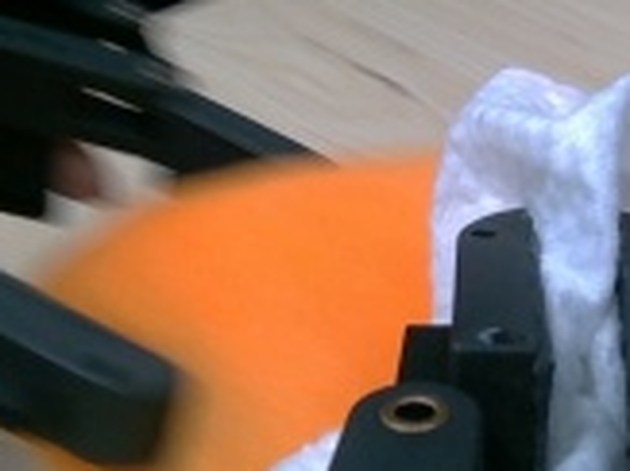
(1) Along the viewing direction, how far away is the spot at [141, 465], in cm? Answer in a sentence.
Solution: From the viewpoint of this photo, the spot at [141, 465] is 10.9 cm away.
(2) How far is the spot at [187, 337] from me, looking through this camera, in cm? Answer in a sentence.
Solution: The spot at [187, 337] lies at roughly 11.9 cm from the camera.
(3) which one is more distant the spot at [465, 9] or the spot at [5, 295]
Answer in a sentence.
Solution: Of the spot at [465, 9] and the spot at [5, 295], the one with the larger depth is the spot at [465, 9].
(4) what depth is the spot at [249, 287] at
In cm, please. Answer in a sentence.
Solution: The scene depth at the spot at [249, 287] is 12.5 cm.
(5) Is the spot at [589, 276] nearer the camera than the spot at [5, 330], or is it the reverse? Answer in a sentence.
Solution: The spot at [589, 276] and the spot at [5, 330] differ in depth, and the closer of them is the spot at [589, 276].
